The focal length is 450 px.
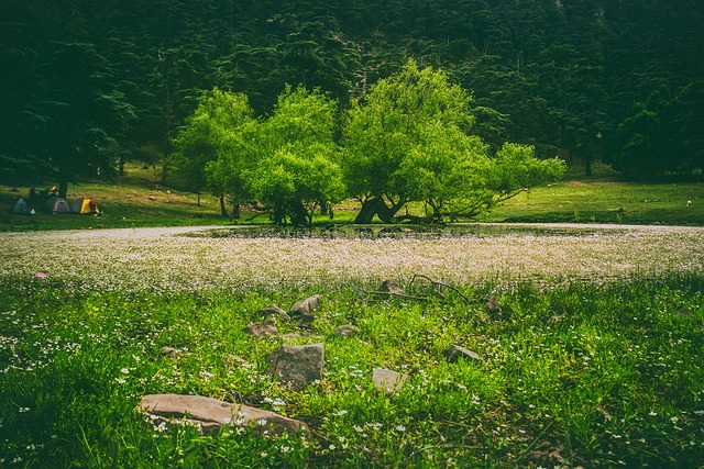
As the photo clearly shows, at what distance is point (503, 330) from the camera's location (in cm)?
807

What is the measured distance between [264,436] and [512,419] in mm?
2776

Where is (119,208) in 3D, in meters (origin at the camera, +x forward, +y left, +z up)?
(52.19, 26.79, 3.04)

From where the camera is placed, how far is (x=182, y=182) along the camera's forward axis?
65.9 metres

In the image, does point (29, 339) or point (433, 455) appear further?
point (29, 339)

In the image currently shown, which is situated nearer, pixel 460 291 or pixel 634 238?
pixel 460 291

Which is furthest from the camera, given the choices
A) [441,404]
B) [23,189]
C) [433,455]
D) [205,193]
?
[205,193]

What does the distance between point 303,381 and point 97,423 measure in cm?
229

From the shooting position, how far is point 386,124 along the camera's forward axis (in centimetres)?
4362

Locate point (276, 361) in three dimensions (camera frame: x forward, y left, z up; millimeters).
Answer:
(5961, 991, -1678)

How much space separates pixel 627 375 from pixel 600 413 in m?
1.19

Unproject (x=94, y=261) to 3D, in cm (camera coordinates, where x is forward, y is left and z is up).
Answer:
(1705, 970, -103)

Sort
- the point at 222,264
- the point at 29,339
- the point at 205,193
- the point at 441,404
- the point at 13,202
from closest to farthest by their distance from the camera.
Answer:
1. the point at 441,404
2. the point at 29,339
3. the point at 222,264
4. the point at 13,202
5. the point at 205,193

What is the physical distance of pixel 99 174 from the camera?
69.3m

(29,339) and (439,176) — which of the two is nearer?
(29,339)

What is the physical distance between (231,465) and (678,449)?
4.20m

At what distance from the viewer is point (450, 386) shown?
18.5 ft

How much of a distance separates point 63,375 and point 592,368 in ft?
21.3

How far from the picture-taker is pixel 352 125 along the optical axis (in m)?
44.6

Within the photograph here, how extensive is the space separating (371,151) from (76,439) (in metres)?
39.2

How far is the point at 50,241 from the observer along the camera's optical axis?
25.7 meters

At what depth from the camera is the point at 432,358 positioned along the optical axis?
678cm

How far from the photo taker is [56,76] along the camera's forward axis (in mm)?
56500
